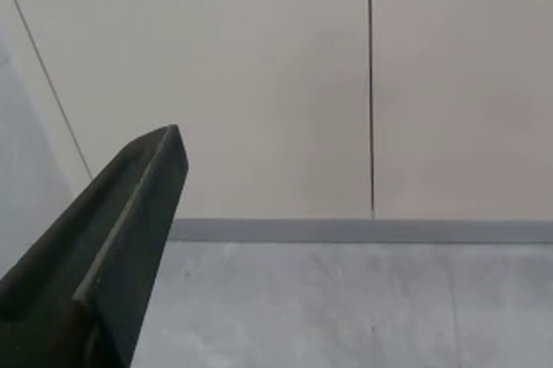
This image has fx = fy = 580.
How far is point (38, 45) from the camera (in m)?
0.681
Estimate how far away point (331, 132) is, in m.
0.776
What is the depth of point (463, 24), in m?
0.665
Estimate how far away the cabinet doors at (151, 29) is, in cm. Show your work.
Real size ≈ 39.6 cm
Opposite edges: (31, 29), (368, 29)
Size in pixels = 368 - 31 = 337 px
Depth = focal length * real size / size in pixels = 580 * 39.6 / 337 = 68.2 cm
